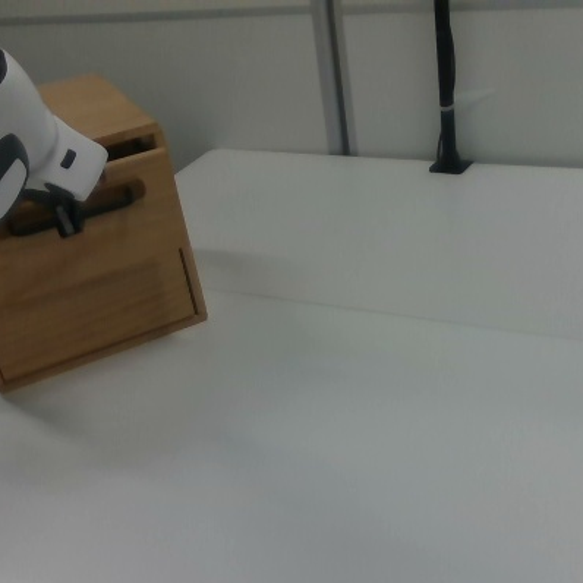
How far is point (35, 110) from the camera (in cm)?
88.8
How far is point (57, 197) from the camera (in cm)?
103.8
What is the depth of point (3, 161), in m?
0.860
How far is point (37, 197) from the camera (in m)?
1.026
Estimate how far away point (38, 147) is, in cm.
93.0
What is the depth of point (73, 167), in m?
0.964
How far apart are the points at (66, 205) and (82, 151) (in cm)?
11.1
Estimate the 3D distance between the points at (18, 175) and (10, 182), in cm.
1.3
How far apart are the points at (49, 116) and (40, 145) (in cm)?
3.5
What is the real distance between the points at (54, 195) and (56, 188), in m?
0.067
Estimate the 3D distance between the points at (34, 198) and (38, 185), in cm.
6.4
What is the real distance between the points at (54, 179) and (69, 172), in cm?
1.8
